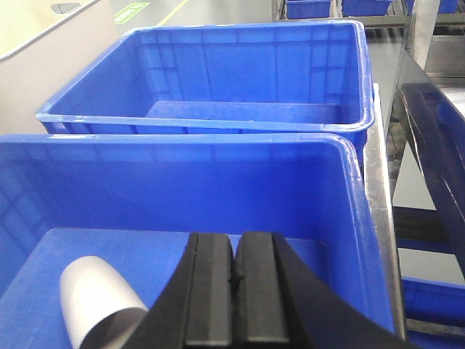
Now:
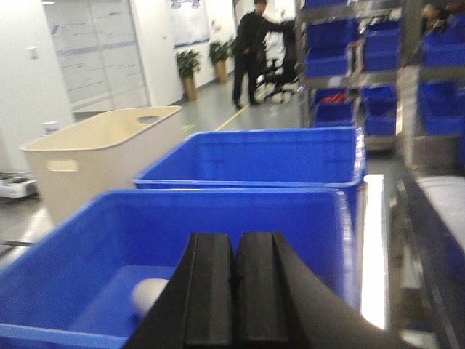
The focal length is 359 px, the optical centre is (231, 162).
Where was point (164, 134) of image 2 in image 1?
[87, 34]
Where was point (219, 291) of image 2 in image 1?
on the gripper
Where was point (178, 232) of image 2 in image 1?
[112, 191]
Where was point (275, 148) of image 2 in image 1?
[245, 51]
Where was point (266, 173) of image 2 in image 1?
[234, 85]
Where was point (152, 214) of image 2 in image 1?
[71, 170]
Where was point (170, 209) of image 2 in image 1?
[95, 163]
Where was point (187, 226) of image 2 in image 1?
[124, 184]
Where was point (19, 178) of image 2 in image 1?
out of view
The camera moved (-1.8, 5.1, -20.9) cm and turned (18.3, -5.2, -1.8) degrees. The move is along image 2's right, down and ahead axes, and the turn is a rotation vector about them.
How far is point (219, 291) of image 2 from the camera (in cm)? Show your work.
Same point in image 1: it moves with the camera, so can't triangulate
Depth by eye ≈ 9.0 cm
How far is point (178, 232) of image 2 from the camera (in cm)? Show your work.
Same point in image 1: (112, 191)
Lens distortion: small
Without the rotation = (112, 191) rotated by (-18.3, 5.2, 1.8) degrees = (137, 308)
Parallax in y = 308 - 232 = 76 px
Pixels from centre = 308 - 162 = 146 px
Depth = (focal length * move down - pixels from centre * move ahead) / parallax = (359 * 5.1 - 146 * (-20.9)) / 76 = (1830.9 - (-3051.4)) / 76 = 4882.3 / 76 = 64.2 cm
